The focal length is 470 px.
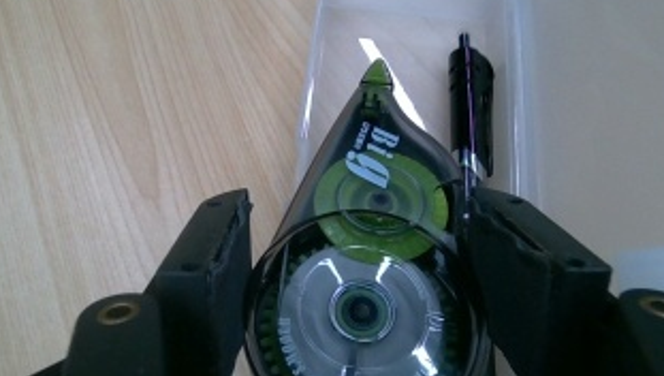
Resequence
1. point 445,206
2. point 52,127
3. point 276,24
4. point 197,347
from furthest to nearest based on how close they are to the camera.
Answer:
point 276,24 → point 52,127 → point 445,206 → point 197,347

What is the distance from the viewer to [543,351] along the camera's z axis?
0.234 feet

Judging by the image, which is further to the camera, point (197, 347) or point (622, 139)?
point (622, 139)

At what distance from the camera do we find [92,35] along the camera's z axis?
0.185m

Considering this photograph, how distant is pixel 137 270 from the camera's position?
151 mm

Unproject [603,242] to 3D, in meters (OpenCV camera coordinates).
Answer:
(0.093, 0.019, 0.161)

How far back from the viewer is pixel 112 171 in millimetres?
163

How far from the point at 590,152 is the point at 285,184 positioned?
0.113m

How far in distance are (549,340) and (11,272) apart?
159mm

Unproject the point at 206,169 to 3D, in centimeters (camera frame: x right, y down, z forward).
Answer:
(-4.5, -0.6, 16.5)

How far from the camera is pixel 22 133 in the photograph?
0.549ft

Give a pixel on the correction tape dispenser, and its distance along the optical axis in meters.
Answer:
(370, 298), 0.086 meters

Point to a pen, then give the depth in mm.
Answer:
(470, 114), 165 mm

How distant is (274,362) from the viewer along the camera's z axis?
83 millimetres

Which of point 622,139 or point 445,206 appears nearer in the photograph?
point 445,206

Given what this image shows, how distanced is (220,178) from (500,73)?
116 mm

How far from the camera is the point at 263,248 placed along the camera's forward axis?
155 mm

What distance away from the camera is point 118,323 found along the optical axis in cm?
6.2

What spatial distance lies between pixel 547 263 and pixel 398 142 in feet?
0.132
